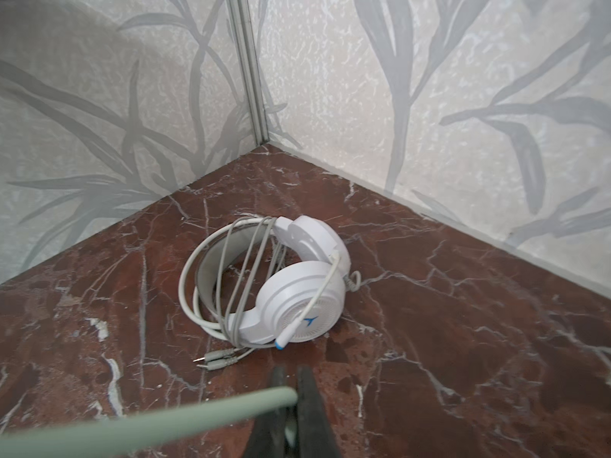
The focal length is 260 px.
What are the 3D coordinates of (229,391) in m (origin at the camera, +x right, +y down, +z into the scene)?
(-0.083, 0.165, 0.273)

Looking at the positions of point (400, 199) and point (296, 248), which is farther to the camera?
point (400, 199)

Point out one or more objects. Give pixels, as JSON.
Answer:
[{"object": "white headset", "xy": [299, 305]}]

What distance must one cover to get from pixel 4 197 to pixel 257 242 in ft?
1.50

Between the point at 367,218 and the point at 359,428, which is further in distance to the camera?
the point at 367,218

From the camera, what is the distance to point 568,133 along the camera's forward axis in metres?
0.32

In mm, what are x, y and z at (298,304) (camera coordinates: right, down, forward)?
(-8, 68, 246)

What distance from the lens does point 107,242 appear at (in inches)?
17.72

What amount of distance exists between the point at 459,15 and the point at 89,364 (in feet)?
1.98

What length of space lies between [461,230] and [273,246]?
297 millimetres

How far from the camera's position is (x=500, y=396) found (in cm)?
26.2

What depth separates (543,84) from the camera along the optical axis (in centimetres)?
31.0

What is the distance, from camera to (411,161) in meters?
0.46

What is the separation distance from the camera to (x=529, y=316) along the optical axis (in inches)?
12.47

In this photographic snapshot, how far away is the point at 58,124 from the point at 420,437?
674 millimetres

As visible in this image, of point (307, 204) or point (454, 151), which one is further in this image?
point (307, 204)

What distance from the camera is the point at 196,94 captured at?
57.2cm

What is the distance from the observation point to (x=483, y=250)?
0.39m
